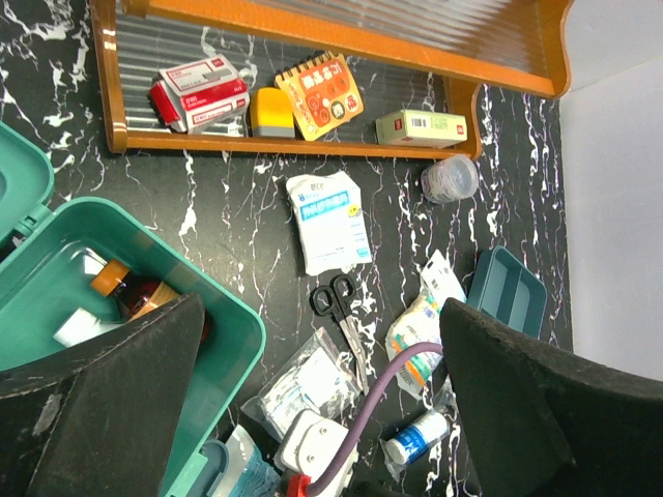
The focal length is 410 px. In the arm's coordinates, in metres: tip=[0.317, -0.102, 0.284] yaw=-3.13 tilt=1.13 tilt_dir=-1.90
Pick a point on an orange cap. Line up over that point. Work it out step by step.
Orange cap: pixel (114, 271)
Spot straight below the gripper: (157, 308)
Gap right in the image ≈ -0.042 m
Gap up in the image ≈ 0.028 m
Image right, in the arm's axes = (cos(yaw), sin(yaw)) = (cos(-3.13), sin(-3.13)) = (-1.000, -0.012)
Image up, in the arm's axes = (-sin(yaw), cos(yaw)) = (0.012, -1.000)
Move = gap right × image right + gap up × image up = -0.042 × (-1.000, -0.012) + 0.028 × (0.012, -1.000) = (0.042, -0.027) m
Target = tip + move = (0.317, -0.102) + (0.042, -0.027) = (0.359, -0.129) m
Distance to move = √(0.042² + (-0.027)²) = 0.050 m
Lined up before moving (within 0.02 m)? 0.050 ≥ 0.02, so no
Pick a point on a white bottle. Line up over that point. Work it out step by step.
White bottle: pixel (410, 442)
Spot straight below the gripper: (157, 308)
Gap right in the image ≈ 0.286 m
Gap up in the image ≈ -0.155 m
Image right, in the arm's axes = (cos(yaw), sin(yaw)) = (cos(-3.13), sin(-3.13)) = (-1.000, -0.012)
Image up, in the arm's axes = (-sin(yaw), cos(yaw)) = (0.012, -1.000)
Move = gap right × image right + gap up × image up = 0.286 × (-1.000, -0.012) + (-0.155) × (0.012, -1.000) = (-0.288, 0.152) m
Target = tip + move = (0.317, -0.102) + (-0.288, 0.152) = (0.029, 0.050) m
Distance to move = √((-0.288)² + 0.152²) = 0.326 m
Lined up before moving (within 0.02 m)? 0.326 ≥ 0.02, so no
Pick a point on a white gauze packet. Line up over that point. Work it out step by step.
White gauze packet: pixel (325, 201)
Spot straight below the gripper: (157, 308)
Gap right in the image ≈ 0.169 m
Gap up in the image ≈ 0.122 m
Image right, in the arm's axes = (cos(yaw), sin(yaw)) = (cos(-3.13), sin(-3.13)) = (-1.000, -0.012)
Image up, in the arm's axes = (-sin(yaw), cos(yaw)) = (0.012, -1.000)
Move = gap right × image right + gap up × image up = 0.169 × (-1.000, -0.012) + 0.122 × (0.012, -1.000) = (-0.168, -0.124) m
Target = tip + move = (0.317, -0.102) + (-0.168, -0.124) = (0.149, -0.226) m
Distance to move = √((-0.168)² + (-0.124)²) = 0.209 m
Lined up before moving (within 0.02 m)? 0.209 ≥ 0.02, so no
